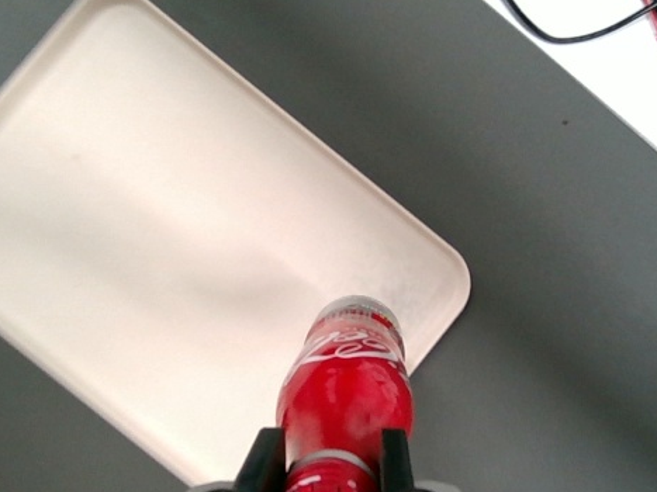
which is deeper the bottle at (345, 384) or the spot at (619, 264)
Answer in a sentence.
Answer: The spot at (619, 264) is further away.
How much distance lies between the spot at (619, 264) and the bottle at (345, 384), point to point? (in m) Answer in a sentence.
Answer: I get 0.349 meters.
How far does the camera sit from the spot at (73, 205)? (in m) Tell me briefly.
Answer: Roughly 0.435 meters.
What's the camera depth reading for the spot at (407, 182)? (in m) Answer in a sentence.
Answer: It's roughly 0.435 meters from the lens.
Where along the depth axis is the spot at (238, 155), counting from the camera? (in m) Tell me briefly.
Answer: Depth: 0.437 meters.
